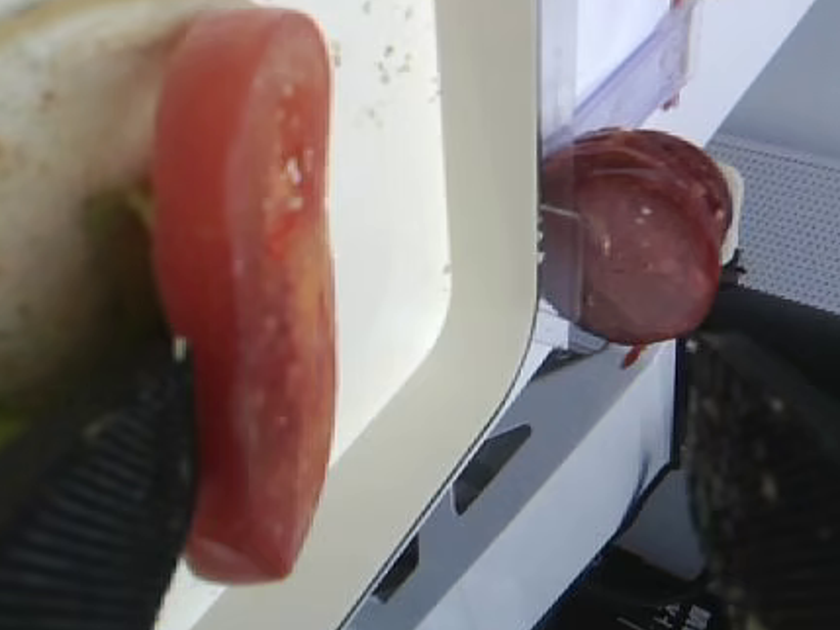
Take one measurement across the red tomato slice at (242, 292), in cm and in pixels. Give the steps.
Real size ≈ 8.2 cm
Edge pixels: (239, 10), (247, 580)
Size in pixels = sqrt((247 - 239)^2 + (580 - 10)^2) = 570 px
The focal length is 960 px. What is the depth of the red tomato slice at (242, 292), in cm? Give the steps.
Distance = focal length * real size / size in pixels = 960 * 8.2 / 570 = 13.8 cm
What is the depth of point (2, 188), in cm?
12.8
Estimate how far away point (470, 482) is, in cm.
47.2
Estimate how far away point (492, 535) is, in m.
0.465
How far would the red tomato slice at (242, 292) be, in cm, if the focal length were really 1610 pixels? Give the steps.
Distance = focal length * real size / size in pixels = 1610 * 8.2 / 570 = 23.2 cm
